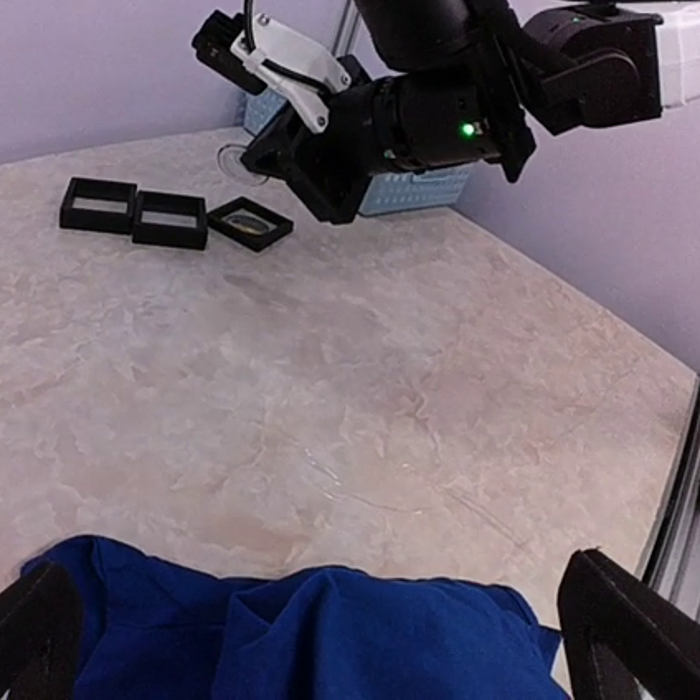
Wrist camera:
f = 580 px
(1) Robot self-check: advance 6 centimetres in gripper direction; still short of the blue cloth at (170, 629)?
Solution: Yes.
(2) up or down in the cam view to aim at the blue cloth at (170, 629)
Solution: Down.
(3) Tell me whether the blue cloth at (170, 629) is left or right of the end effector.
Solution: Left.
